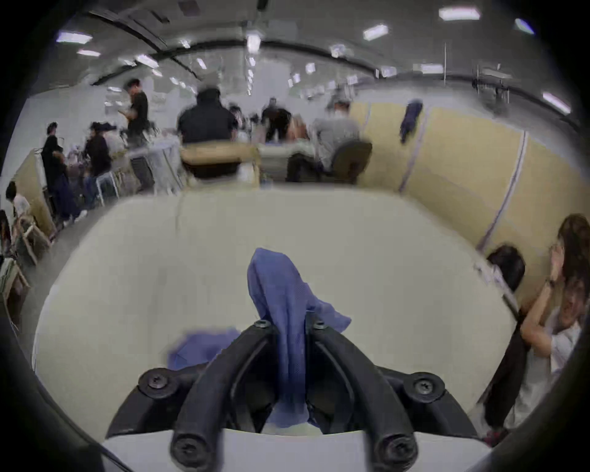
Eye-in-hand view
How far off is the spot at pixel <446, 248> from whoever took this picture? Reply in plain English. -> The spot at pixel <446, 248> lies at roughly 24.2in from the camera.
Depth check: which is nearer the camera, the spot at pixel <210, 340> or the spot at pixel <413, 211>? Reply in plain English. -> Comparing how far the spot at pixel <210, 340> and the spot at pixel <413, 211> are from the camera, the nearer is the spot at pixel <210, 340>.
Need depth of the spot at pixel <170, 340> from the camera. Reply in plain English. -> Measured from the camera, the spot at pixel <170, 340> is 9.6in away.
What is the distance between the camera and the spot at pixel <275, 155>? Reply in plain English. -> Relative to the camera, the spot at pixel <275, 155> sits at a depth of 68.6in.
